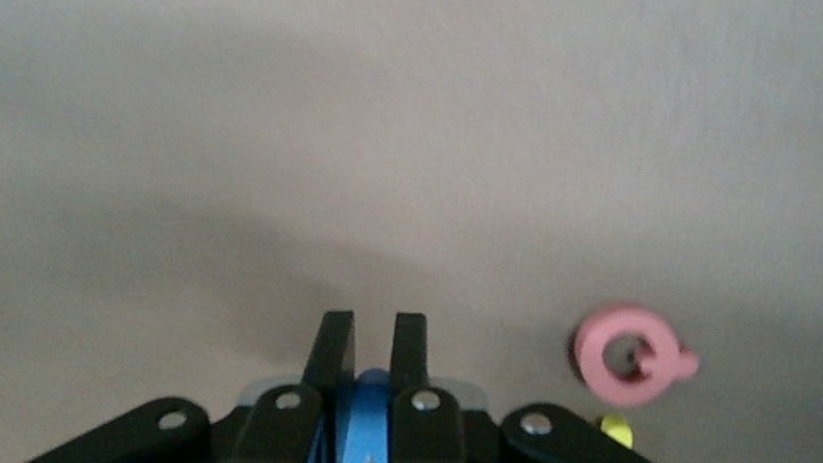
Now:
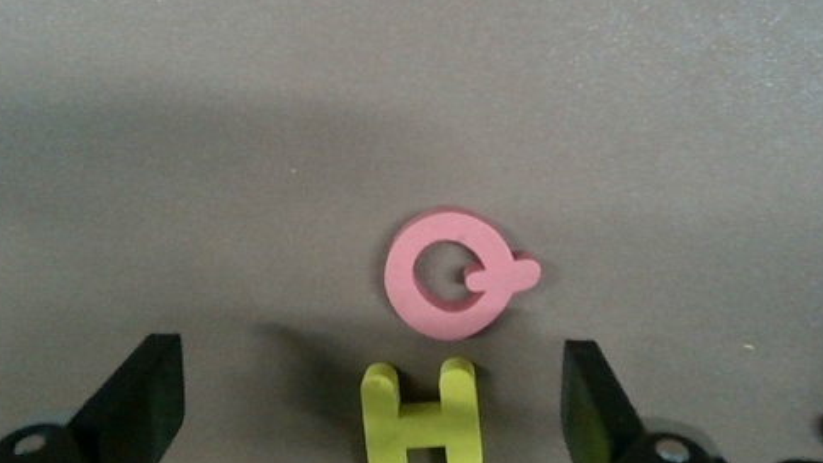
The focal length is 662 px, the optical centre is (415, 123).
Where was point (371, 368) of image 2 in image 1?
hidden
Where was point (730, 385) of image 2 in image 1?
out of view
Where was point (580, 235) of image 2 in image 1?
[728, 341]
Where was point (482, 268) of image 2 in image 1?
[654, 356]
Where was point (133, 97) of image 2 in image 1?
[406, 185]
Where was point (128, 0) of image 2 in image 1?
[415, 110]
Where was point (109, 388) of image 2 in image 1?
on the gripper
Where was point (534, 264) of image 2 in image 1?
[695, 360]
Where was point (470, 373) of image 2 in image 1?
[630, 431]
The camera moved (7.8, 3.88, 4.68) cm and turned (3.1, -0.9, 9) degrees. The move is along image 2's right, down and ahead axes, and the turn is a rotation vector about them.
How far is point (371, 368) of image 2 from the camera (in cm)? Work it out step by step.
Same point in image 1: hidden, so can't triangulate
Depth ≈ 17.0 cm
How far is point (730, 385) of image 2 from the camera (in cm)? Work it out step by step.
Same point in image 1: out of view, so can't triangulate
Depth ≈ 16.9 cm
